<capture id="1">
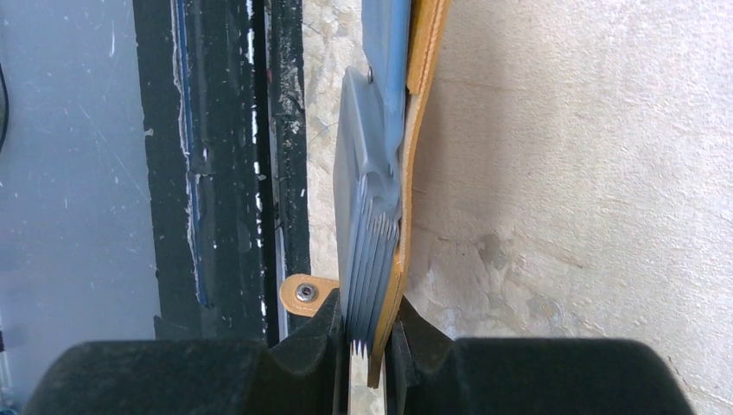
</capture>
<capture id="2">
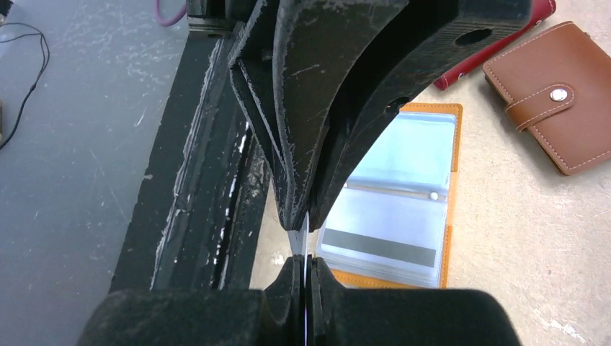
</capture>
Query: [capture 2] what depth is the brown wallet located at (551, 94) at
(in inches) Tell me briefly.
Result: Close to 8.6 inches.
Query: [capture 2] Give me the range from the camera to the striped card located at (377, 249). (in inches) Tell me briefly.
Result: The depth is 9.5 inches.
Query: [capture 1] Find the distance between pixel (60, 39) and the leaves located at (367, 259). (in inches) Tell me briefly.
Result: approx 15.0 inches
